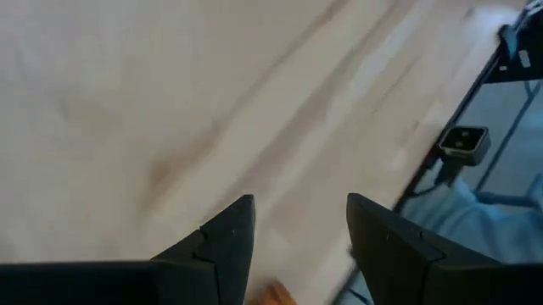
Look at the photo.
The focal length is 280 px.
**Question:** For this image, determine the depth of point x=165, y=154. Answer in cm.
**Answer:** 21.1 cm

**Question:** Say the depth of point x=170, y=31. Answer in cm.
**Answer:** 20.4 cm

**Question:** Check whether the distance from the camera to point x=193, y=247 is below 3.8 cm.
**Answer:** No

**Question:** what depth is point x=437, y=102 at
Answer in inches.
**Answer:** 14.6 in

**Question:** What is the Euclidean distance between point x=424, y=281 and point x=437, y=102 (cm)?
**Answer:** 37.9 cm

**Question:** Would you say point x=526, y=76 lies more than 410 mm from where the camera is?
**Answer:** Yes

